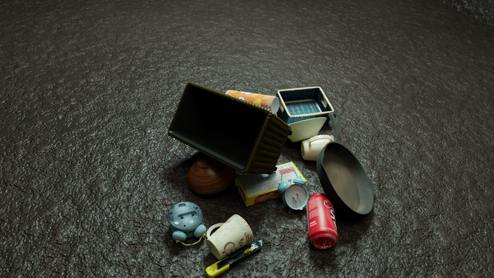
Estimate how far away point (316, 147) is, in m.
1.13
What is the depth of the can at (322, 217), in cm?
96.1
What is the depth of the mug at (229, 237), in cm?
90.9
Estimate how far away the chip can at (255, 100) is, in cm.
132.9
